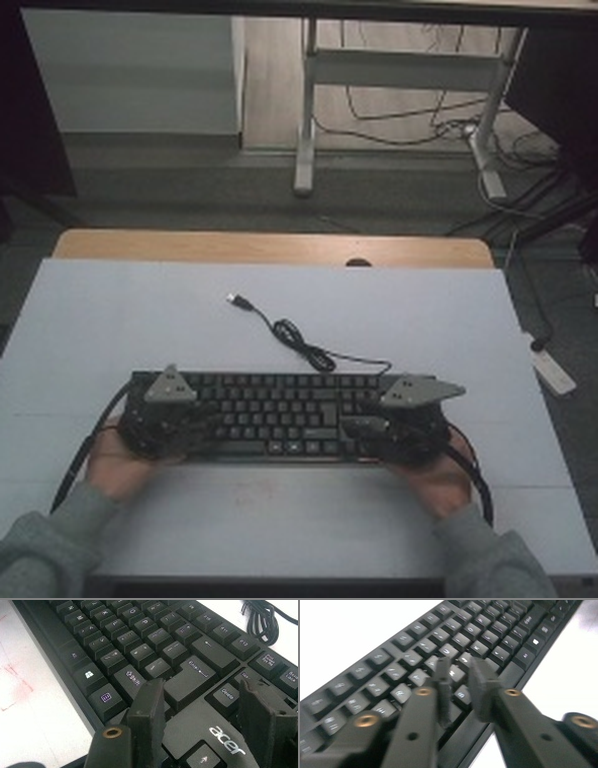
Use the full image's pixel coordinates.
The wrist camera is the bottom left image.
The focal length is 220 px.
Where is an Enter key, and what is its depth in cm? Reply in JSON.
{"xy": [196, 676], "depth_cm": 14.3}
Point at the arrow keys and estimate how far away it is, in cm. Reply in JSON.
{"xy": [201, 760], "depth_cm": 11.3}
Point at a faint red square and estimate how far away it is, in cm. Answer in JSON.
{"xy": [4, 686], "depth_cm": 16.7}
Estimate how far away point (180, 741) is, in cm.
12.2
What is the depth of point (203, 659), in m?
0.15
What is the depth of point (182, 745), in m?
0.12
